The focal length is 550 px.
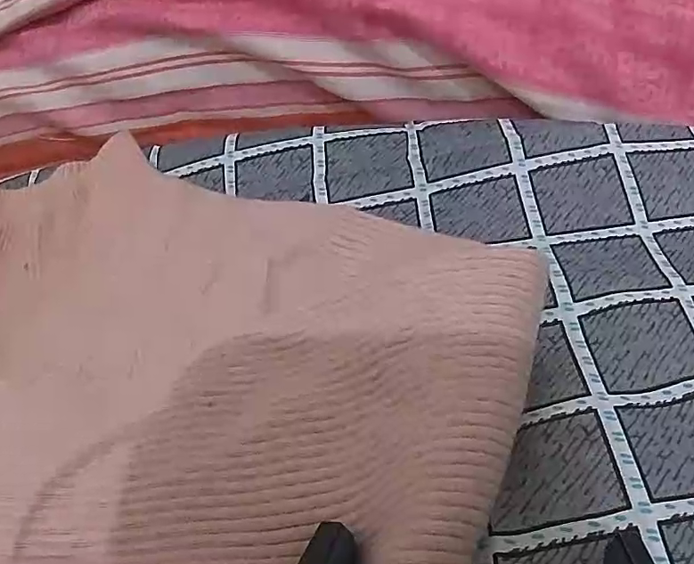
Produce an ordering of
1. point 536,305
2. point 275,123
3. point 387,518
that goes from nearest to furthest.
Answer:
point 387,518 < point 536,305 < point 275,123

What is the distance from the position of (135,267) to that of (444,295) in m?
0.130

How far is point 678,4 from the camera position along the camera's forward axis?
0.211 metres

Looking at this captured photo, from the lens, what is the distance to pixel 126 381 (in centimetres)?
16.6

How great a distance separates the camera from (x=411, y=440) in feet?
0.385

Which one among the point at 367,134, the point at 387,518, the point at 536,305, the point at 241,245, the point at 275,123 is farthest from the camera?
the point at 275,123

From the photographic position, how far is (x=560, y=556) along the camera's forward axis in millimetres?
104

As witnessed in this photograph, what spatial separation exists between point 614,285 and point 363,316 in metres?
0.088

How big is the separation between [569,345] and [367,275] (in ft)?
0.228

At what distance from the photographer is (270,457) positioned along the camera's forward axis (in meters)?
0.125

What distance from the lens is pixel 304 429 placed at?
0.130m

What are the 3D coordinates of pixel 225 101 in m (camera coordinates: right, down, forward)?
(-0.069, -0.100, 0.286)

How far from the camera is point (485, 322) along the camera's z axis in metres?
0.142

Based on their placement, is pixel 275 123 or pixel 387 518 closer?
pixel 387 518

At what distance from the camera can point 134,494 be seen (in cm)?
12.5

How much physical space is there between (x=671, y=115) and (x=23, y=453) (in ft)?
0.976

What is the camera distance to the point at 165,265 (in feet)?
0.699

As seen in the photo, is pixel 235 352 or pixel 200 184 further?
pixel 200 184

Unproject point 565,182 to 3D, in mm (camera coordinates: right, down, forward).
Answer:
(87, -44, 212)

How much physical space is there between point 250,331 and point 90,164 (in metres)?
0.154

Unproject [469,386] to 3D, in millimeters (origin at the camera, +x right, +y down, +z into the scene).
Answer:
(29, 25, 126)

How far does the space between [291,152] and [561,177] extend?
12.0 centimetres

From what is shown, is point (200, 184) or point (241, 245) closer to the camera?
point (241, 245)
